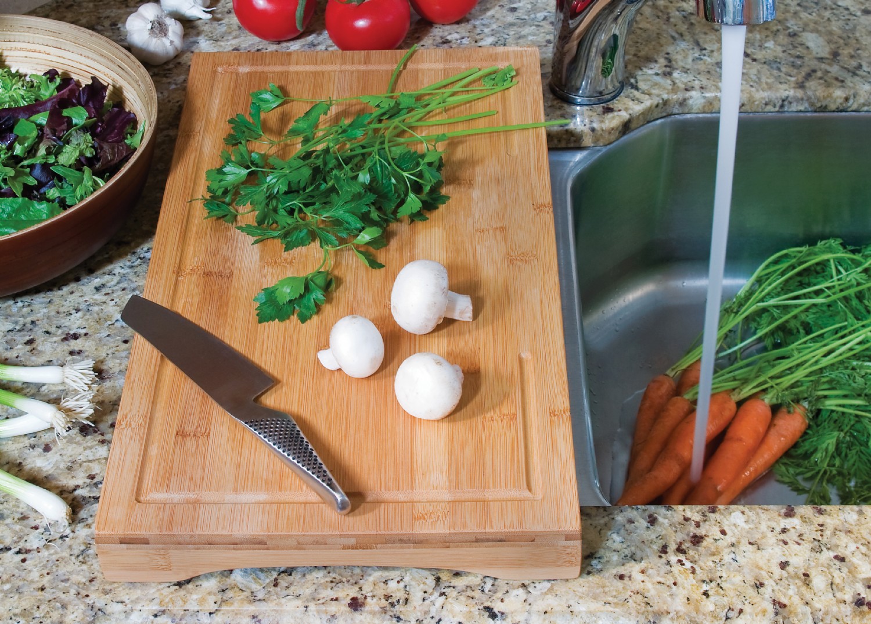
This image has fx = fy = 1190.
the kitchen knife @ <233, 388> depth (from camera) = 29.2 inches
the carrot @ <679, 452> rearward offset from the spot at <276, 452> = 8.6 inches
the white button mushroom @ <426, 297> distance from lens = 28.9 inches
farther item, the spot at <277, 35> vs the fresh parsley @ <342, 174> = the spot at <277, 35>
